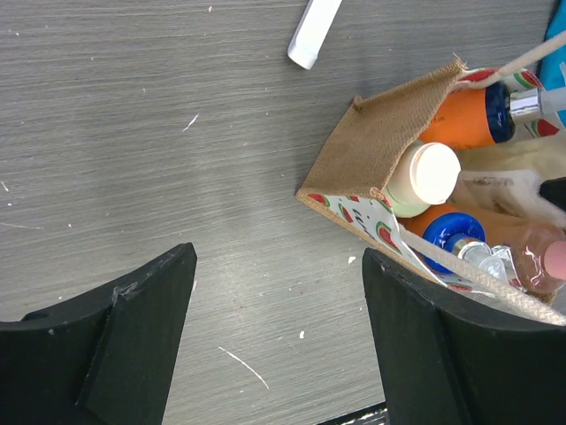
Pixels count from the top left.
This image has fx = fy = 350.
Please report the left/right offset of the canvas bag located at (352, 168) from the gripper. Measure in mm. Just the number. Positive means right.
63
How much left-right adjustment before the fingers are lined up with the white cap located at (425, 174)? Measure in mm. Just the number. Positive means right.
109
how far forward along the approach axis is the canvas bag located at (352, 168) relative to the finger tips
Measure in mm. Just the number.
146
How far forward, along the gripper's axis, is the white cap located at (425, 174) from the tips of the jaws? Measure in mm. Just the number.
105
